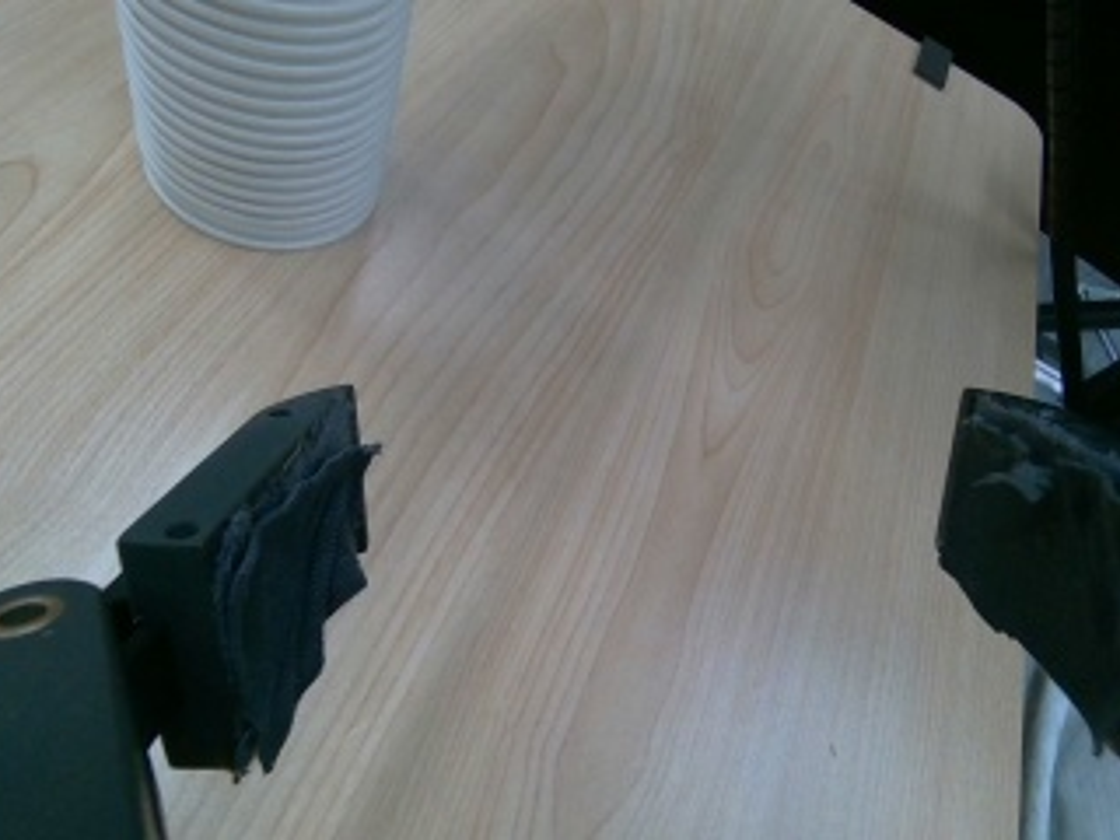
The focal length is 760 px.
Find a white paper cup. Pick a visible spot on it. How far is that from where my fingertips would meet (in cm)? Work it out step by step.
Where the fingertips would meet: at (641, 470), depth ≈ 11.4 cm
White paper cup: at (264, 78), depth ≈ 18.4 cm
Ahead = object depth - fingertip depth = 18.4 - 11.4 = 7.0 cm
Right of the fingertips ≈ -8.6 cm
Down from the fingertips ≈ -9.1 cm
Total distance = √(ahead² + right² + down²) = √(7.0² + (-8.6)² + (-9.1)²) = 14.3 cm
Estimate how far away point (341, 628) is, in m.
0.187
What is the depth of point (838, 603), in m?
0.238
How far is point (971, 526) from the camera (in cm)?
9.7
